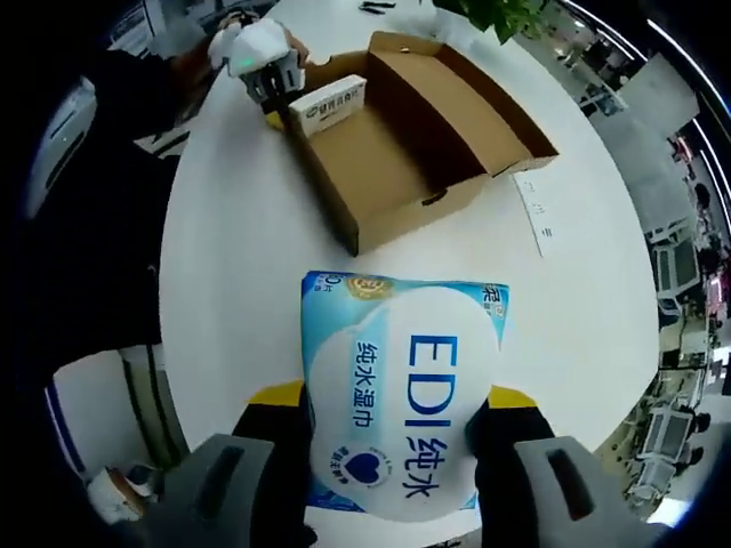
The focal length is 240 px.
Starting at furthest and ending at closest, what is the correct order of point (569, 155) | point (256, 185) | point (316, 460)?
point (569, 155) → point (256, 185) → point (316, 460)

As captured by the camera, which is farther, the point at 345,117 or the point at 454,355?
the point at 345,117

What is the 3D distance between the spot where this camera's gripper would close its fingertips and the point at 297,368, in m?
0.16

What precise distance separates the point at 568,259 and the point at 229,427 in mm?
565

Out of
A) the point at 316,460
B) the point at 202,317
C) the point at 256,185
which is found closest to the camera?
the point at 316,460

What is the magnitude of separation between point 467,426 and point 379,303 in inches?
2.38

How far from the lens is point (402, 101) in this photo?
0.839ft

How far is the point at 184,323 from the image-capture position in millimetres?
229

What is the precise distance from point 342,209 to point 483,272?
0.631 ft

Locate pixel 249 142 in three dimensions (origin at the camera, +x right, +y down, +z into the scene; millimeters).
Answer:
(-208, -213, 288)

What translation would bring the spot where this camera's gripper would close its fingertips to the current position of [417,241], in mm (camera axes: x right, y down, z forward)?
(31, -100, 161)

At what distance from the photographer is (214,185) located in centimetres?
26.8

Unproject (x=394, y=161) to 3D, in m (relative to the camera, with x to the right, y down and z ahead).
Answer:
(0.016, -0.161, 0.304)

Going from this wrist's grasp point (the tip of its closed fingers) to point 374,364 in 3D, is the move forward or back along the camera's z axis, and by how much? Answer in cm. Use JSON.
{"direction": "back", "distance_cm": 4.6}

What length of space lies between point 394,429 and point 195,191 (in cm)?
38.9

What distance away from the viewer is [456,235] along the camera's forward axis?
0.30 meters

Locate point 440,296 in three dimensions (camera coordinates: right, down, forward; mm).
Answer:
(21, 7, 88)

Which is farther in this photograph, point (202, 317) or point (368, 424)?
point (202, 317)

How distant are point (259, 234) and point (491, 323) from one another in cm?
27.3

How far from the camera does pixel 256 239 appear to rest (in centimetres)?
26.3

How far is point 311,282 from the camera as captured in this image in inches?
3.70

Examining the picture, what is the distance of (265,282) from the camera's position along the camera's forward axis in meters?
0.26

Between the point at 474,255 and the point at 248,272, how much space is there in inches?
11.12

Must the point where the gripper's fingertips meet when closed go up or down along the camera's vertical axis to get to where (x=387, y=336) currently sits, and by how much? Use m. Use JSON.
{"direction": "up", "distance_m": 0.035}

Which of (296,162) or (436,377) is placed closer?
(436,377)

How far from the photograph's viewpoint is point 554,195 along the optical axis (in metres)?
0.34

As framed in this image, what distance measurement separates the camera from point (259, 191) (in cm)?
27.5
